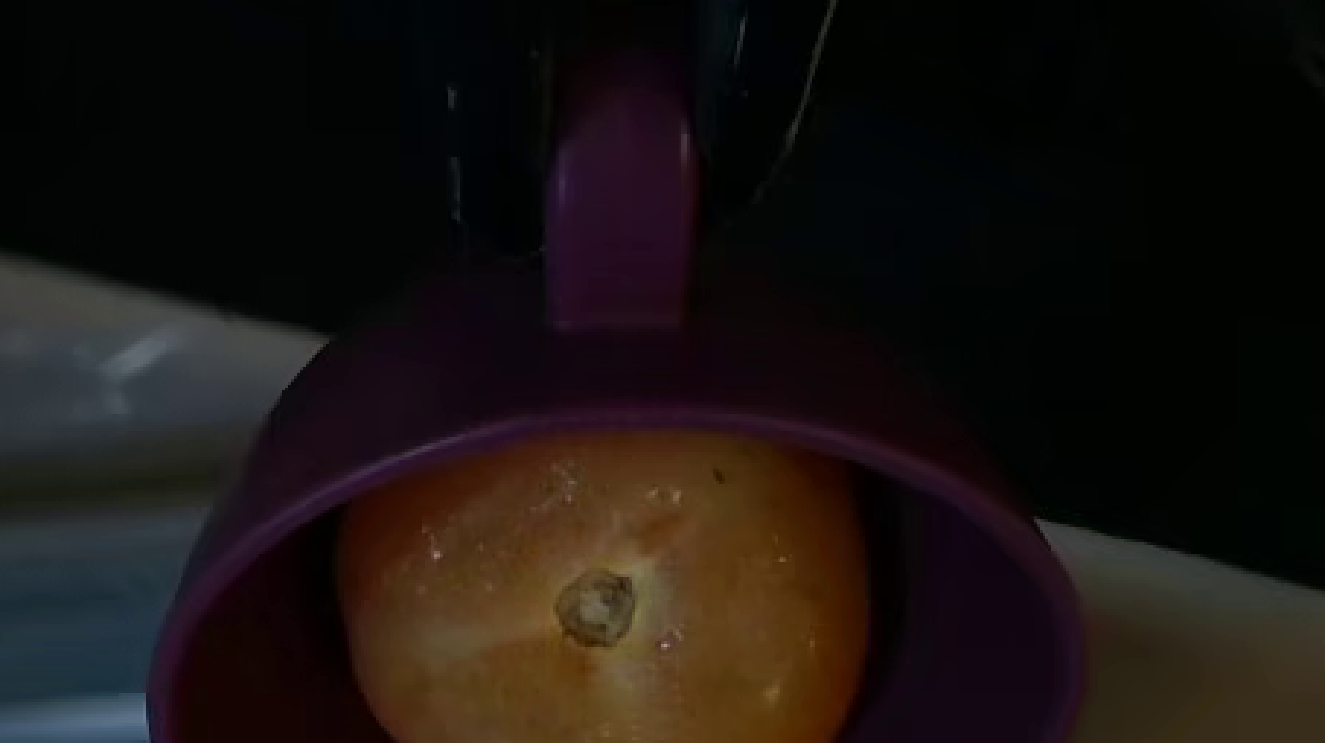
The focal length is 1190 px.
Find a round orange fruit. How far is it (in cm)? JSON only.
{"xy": [604, 613], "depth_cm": 12.9}
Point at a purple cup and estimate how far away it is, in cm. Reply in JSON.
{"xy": [624, 362], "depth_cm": 9.2}
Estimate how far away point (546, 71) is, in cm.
7.8
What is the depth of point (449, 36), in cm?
7.3
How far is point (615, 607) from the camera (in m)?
0.128
